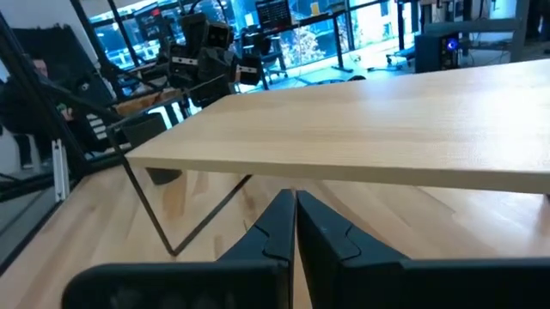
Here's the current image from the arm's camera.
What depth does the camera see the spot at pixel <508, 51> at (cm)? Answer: The spot at pixel <508, 51> sits about 294.5 cm away.
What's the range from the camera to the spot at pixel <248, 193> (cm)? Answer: I'd estimate 45.5 cm.
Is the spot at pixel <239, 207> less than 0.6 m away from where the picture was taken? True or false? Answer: True
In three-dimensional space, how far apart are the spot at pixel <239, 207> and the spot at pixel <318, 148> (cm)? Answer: ~25.2 cm
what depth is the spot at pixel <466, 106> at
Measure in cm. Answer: Roughly 20.6 cm from the viewpoint.
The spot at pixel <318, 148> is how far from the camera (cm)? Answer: About 20.6 cm from the camera.
